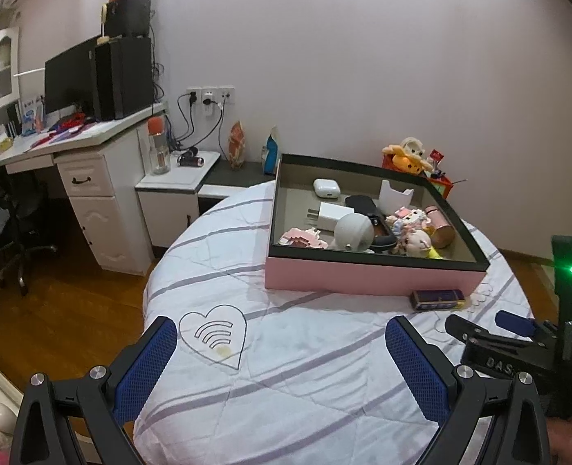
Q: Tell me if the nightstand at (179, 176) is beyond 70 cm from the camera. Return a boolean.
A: true
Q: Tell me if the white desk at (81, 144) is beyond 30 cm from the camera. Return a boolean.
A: true
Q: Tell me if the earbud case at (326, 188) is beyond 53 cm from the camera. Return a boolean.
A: false
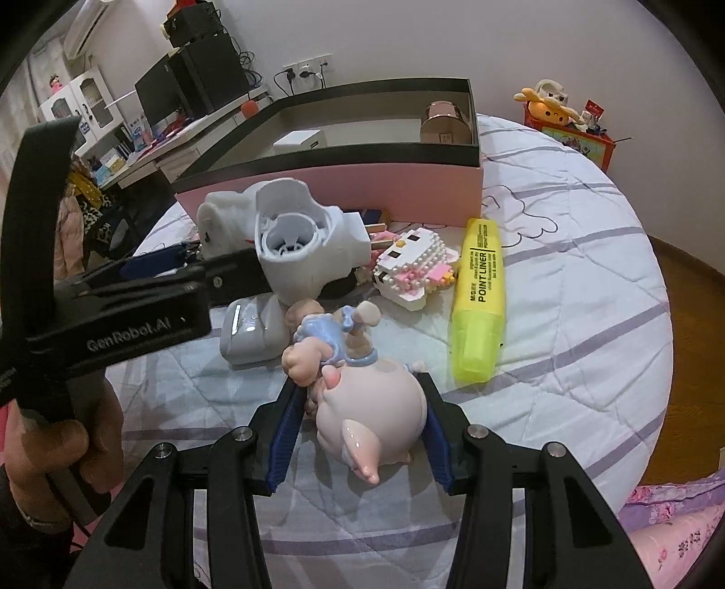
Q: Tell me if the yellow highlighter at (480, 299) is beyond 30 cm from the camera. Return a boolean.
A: false
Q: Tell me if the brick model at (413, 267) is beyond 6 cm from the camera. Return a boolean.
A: true
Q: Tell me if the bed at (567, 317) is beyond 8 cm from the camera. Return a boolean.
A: true
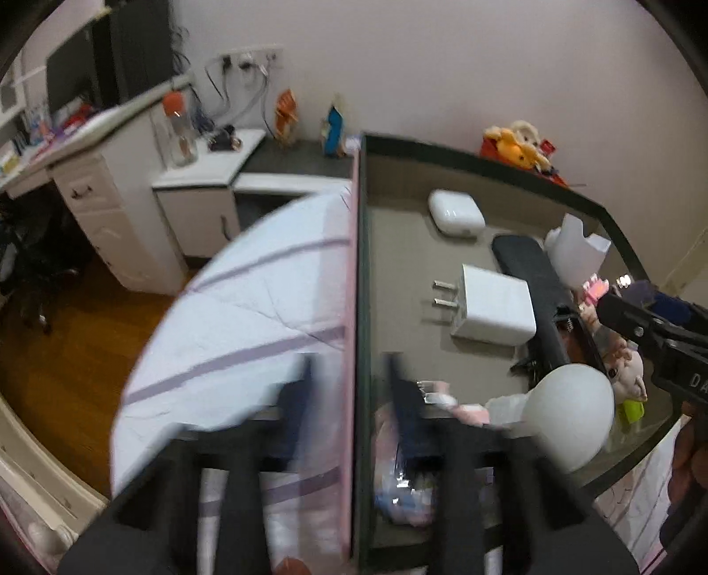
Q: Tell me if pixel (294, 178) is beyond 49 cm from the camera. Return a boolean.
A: true
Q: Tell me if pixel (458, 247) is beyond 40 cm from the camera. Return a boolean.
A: false
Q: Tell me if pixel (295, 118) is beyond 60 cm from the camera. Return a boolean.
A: true
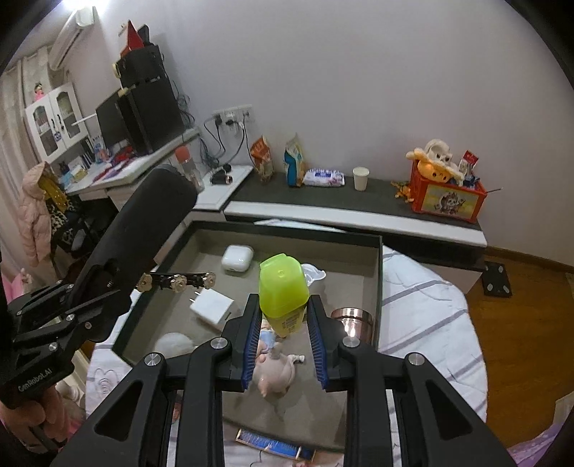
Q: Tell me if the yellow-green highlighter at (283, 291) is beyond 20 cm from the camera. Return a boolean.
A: false
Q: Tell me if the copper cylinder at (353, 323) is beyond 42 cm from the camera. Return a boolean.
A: false
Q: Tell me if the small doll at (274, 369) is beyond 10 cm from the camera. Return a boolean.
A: true
